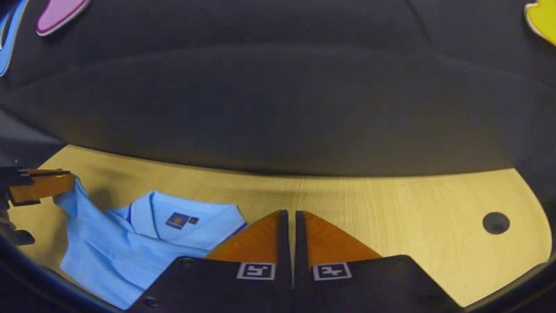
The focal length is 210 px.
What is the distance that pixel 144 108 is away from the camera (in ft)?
0.776

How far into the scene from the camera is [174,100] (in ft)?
0.717

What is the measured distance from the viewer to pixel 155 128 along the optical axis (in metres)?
0.278

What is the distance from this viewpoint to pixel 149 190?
33.7 cm

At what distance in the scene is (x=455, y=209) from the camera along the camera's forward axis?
0.783 feet

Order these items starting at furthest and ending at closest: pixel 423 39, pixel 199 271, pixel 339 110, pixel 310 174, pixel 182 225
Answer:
pixel 310 174, pixel 182 225, pixel 339 110, pixel 423 39, pixel 199 271

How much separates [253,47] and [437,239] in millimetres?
355

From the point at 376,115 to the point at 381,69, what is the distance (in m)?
0.066

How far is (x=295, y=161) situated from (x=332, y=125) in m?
0.100

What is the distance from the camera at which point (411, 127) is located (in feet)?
0.695

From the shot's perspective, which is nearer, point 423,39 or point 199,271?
point 199,271

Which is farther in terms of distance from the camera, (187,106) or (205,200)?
(205,200)

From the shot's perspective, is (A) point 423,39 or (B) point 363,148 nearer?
(A) point 423,39

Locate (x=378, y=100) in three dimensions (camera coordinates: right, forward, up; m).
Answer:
(0.101, 0.187, 0.062)

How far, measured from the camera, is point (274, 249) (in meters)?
0.097

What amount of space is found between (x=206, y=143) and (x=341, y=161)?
199 millimetres

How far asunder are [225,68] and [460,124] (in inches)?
11.78

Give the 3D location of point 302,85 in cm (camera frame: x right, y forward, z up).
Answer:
(2.3, 18.4, 7.4)

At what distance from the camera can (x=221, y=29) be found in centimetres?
13.8

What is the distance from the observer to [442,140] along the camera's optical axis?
224 millimetres

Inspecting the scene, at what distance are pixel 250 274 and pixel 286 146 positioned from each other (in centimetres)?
22.1

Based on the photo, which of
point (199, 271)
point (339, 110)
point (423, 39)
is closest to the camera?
point (199, 271)

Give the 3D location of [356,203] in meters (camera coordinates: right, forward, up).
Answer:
(0.120, 0.300, -0.084)
